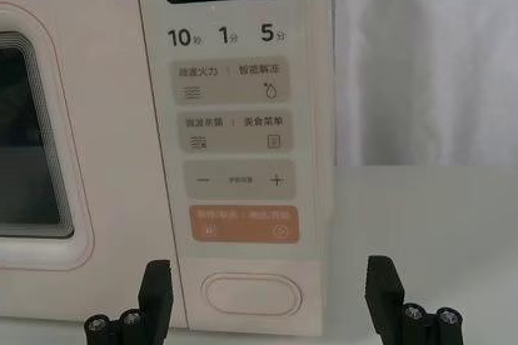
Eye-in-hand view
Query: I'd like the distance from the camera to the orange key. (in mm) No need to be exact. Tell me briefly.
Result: 261 mm.
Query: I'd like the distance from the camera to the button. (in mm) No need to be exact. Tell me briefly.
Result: 276 mm.
